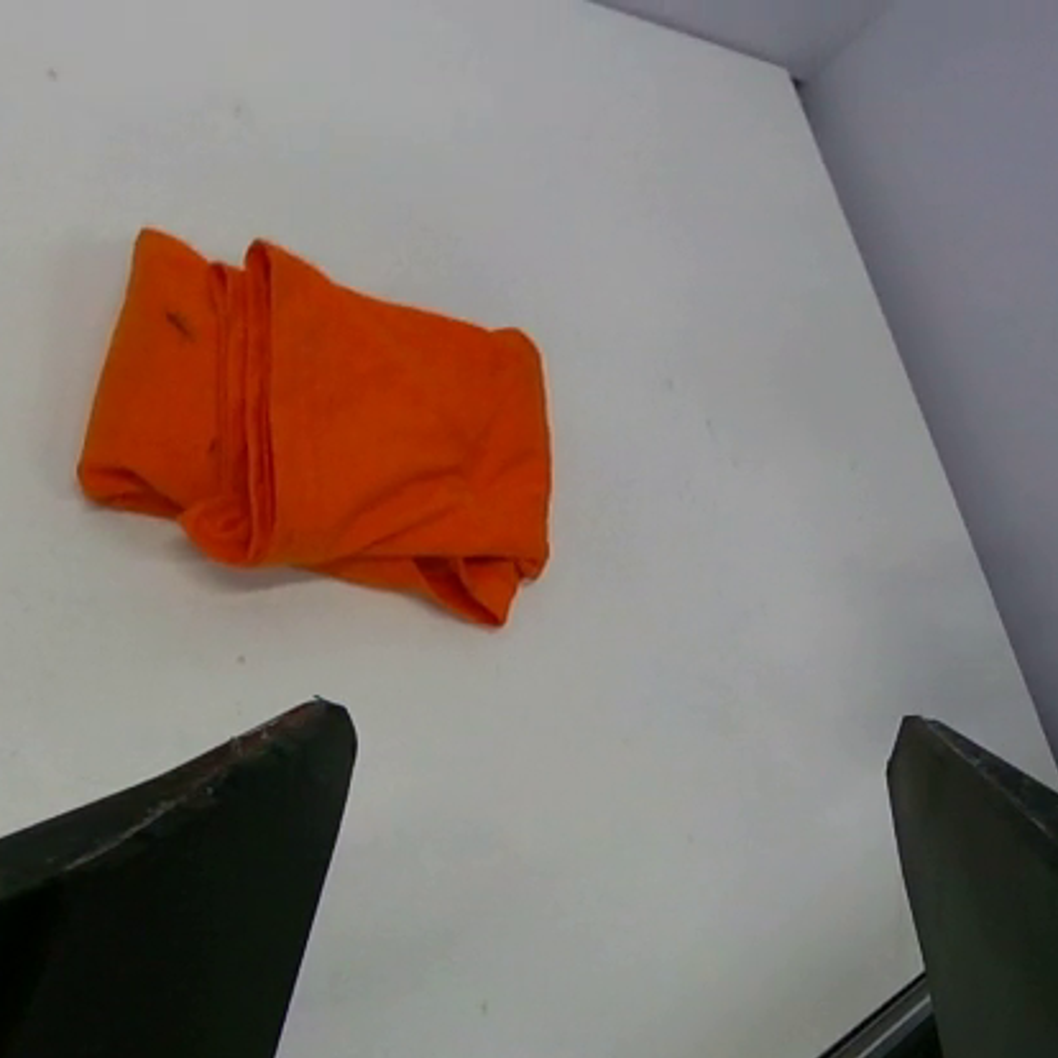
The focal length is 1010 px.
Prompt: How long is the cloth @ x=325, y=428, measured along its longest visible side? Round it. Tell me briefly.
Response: Somewhere around 20 centimeters.

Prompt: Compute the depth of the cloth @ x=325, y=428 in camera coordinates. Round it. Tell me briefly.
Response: 41 centimeters, roughly.

